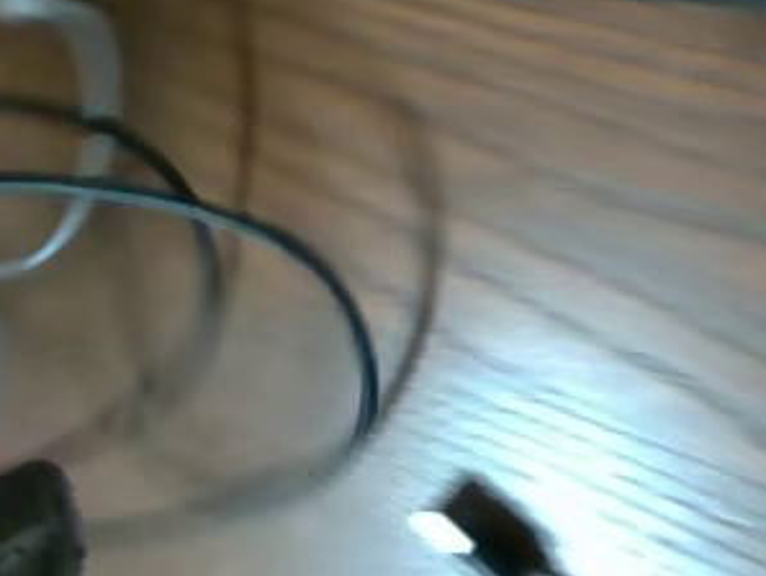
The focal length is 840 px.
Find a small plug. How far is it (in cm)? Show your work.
Position in the image: (481, 531)
Opposite edges: (467, 559), (509, 507)
Size in the image = √((509 - 467)² + (559 - 507)²) = 67 px
True size ≈ 1.9 cm
Depth = focal length × true size / size in the image = 840 × 1.9 / 67 = 23.8 cm
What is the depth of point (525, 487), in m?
0.219
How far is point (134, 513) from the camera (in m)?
0.285
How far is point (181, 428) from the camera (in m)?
0.269
